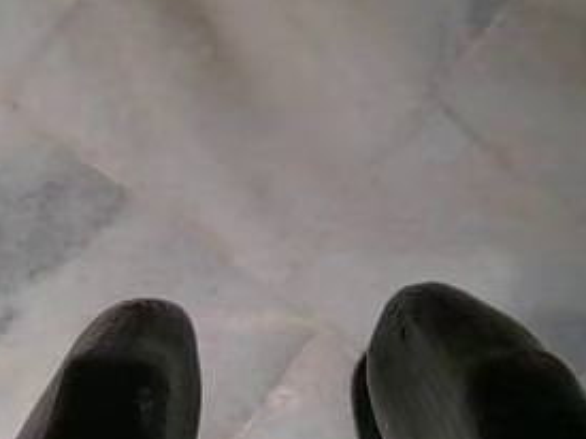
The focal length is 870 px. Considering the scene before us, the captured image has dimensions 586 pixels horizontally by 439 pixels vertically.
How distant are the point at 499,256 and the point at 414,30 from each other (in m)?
0.182

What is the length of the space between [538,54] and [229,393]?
1.119ft

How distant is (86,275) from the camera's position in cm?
66.6

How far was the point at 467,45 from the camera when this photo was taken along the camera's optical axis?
67.0 cm

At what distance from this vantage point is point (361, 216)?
25.92 inches

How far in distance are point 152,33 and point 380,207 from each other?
0.742ft

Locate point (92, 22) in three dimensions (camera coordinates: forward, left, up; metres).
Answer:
(0.692, 0.161, 0.157)

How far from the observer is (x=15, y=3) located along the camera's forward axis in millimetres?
699

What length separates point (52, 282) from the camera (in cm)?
66.7

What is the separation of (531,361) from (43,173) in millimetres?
641

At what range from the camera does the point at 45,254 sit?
2.199 feet

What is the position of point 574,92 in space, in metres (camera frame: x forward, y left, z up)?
(0.660, -0.205, 0.092)

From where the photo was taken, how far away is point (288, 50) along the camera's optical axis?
0.679 m

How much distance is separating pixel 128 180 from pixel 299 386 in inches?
8.13

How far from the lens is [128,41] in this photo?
68.8 cm

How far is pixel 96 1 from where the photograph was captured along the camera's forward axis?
69.4 cm

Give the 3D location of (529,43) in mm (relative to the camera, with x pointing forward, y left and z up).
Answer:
(667, -174, 129)

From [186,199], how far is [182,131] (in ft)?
0.177
